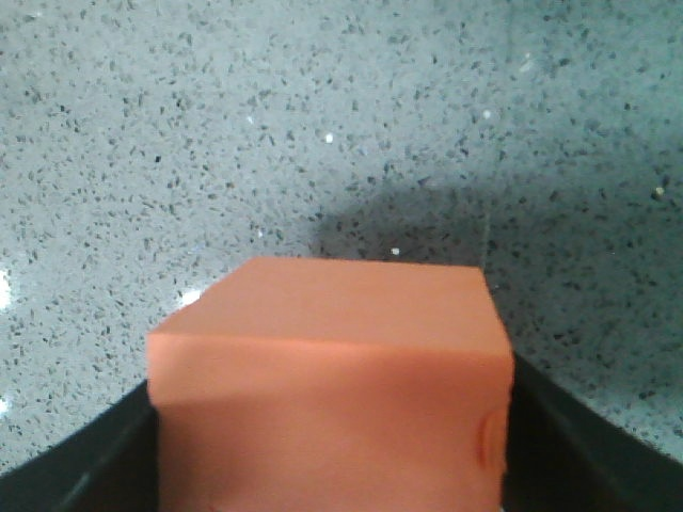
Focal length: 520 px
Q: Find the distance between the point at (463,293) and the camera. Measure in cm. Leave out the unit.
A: 10.5
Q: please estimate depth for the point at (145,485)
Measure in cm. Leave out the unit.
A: 8.5
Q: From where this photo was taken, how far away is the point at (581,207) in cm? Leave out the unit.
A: 15.2
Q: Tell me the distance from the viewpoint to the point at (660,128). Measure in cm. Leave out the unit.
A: 14.6
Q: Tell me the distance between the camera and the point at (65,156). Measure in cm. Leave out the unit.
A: 18.3
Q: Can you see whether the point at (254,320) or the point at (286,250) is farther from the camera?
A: point at (286,250)
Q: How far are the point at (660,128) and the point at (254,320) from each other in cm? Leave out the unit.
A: 12.5
